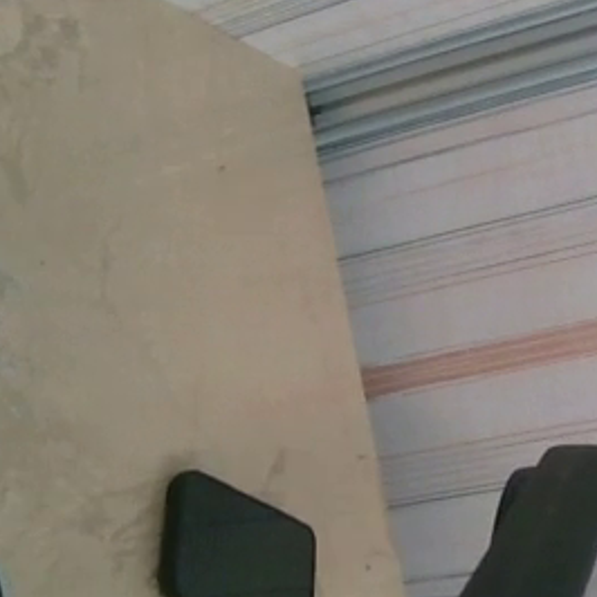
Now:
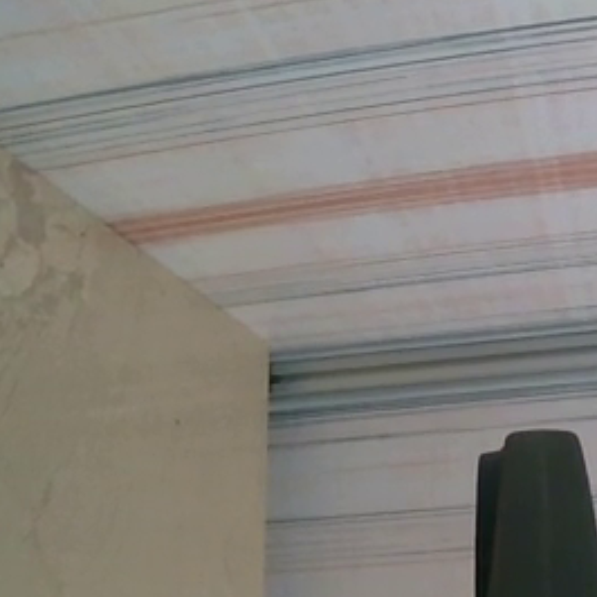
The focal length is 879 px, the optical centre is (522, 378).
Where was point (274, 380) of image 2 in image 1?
[315, 111]
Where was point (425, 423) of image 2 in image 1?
[479, 130]
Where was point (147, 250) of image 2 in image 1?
out of view
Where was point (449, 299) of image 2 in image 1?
out of view
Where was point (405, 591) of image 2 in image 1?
[488, 305]
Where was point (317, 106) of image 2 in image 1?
out of view
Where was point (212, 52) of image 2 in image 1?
out of view
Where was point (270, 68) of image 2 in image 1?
out of view
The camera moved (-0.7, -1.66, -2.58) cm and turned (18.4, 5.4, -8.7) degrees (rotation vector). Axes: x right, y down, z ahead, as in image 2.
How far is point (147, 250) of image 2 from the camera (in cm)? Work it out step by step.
Match in image 1: out of view, so can't triangulate
Depth by eye ~ 60.4 cm
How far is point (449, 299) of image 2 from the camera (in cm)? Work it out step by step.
Match in image 1: out of view, so can't triangulate
Depth by eye ~ 73.2 cm
